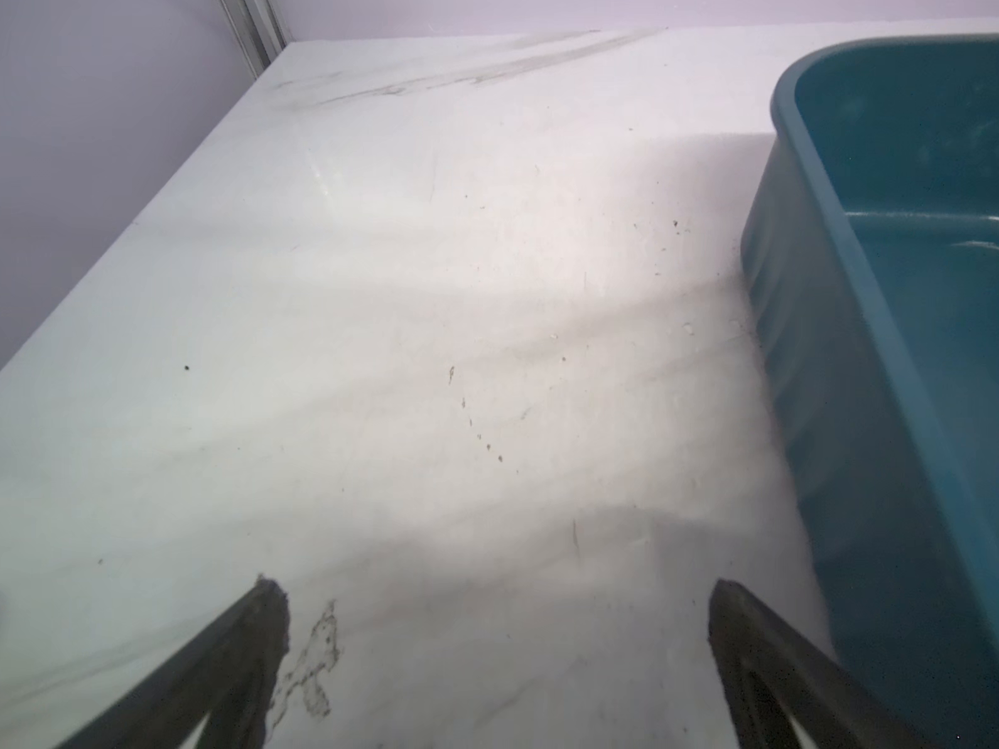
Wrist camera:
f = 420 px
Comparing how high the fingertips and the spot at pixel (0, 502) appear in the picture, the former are lower.
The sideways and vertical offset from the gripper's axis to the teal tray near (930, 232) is 182 mm to the right and 55 mm up.
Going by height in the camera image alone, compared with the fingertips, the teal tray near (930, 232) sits higher.
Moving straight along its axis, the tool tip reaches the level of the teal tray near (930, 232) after 119 mm.
